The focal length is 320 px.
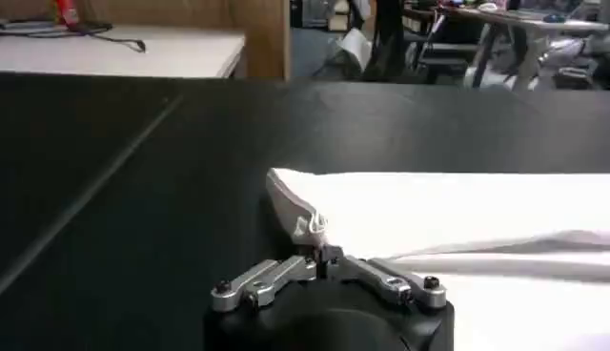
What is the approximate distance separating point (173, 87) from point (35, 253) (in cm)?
33.4

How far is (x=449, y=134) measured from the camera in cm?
38.0

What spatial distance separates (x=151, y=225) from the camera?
245 millimetres

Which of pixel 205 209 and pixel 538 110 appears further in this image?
pixel 538 110

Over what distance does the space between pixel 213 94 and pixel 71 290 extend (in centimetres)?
33.3

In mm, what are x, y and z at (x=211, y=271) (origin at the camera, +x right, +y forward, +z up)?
(-62, 212, -64)

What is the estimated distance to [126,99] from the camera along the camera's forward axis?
1.461 feet

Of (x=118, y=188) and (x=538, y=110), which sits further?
(x=538, y=110)

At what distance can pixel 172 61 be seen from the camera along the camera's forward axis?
0.65m

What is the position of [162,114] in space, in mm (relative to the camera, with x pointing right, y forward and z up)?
(-183, 409, 79)

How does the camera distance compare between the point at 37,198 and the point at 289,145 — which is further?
the point at 289,145

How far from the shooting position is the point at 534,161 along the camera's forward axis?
0.33 meters

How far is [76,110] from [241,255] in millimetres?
350

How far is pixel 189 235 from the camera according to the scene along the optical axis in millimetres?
238

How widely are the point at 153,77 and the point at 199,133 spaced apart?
0.23 metres

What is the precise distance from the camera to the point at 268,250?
228 mm

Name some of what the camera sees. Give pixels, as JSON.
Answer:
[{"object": "T-shirt", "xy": [457, 215]}]

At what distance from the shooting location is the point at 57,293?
7.62 inches
